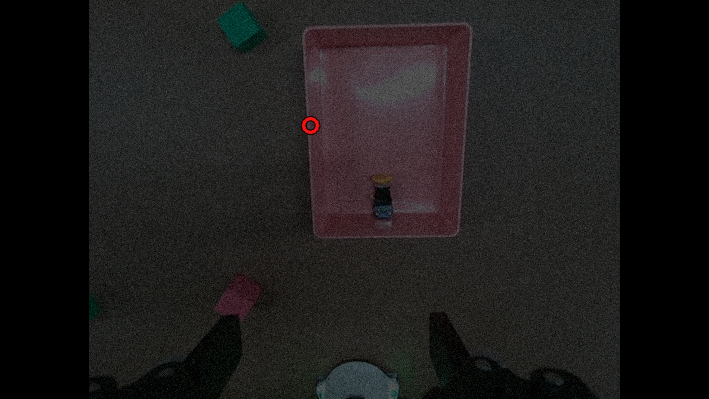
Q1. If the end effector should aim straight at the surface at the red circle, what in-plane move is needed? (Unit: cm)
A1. 5.5 left / 13.5 up

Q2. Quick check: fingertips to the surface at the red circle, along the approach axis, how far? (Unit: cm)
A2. 33.3

